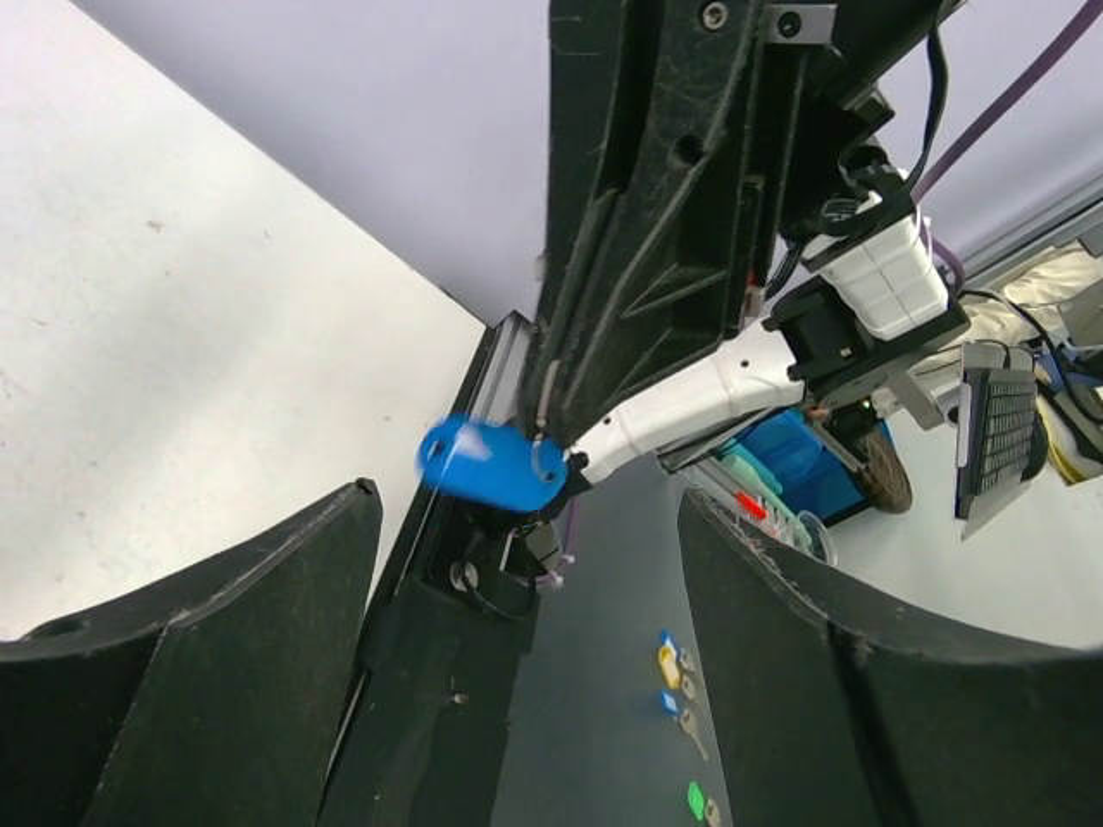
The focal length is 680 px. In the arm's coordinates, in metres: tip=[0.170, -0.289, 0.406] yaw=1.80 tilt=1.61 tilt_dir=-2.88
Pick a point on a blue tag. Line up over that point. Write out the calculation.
Blue tag: pixel (473, 460)
Spot straight below the gripper: (98, 803)
Offset right in the picture ≈ -0.007 m, after correcting for the viewing angle (in raw pixels, the point is right of the landing spot)
Offset up in the picture ≈ 0.013 m
Picture right, in the arm's axes = (cos(yaw), sin(yaw)) = (cos(1.80), sin(1.80)) = (-0.227, 0.974)
Picture up, in the arm's axes = (-sin(yaw), cos(yaw)) = (-0.974, -0.227)
Move = offset right × picture right + offset up × picture up = -0.007 × (-0.227, 0.974) + 0.013 × (-0.974, -0.227) = (-0.011, -0.010) m
New position = tip + move = (0.170, -0.289) + (-0.011, -0.010) = (0.159, -0.299) m
Distance to move = √((-0.011)² + (-0.010)²) = 0.015 m
Lined up already (within 0.02 m)? 0.015 < 0.02, so yes
